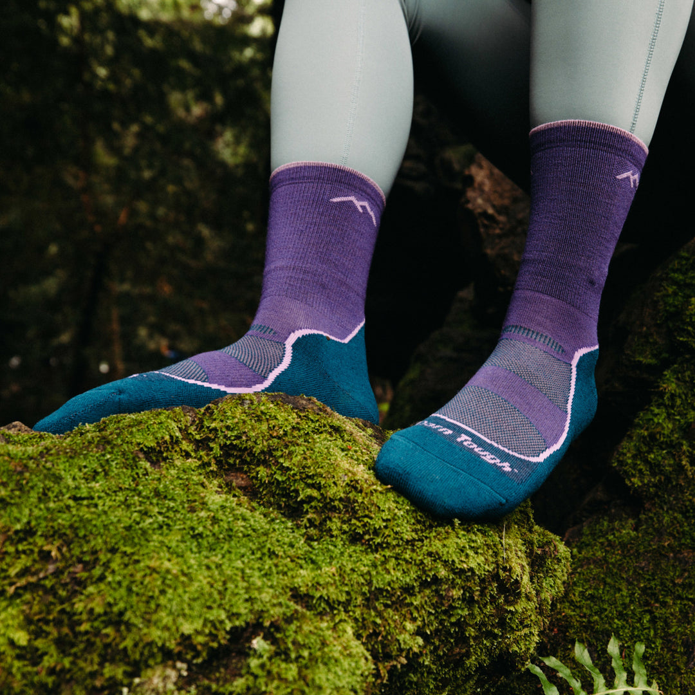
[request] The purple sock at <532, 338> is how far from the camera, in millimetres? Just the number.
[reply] 546
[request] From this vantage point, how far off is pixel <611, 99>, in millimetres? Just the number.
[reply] 509
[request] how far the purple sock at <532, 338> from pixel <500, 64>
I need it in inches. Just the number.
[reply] 9.7
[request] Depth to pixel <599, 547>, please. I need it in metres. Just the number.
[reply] 0.567
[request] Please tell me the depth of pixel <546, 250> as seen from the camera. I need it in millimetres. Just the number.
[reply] 541
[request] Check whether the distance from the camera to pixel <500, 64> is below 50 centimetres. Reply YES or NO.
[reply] NO
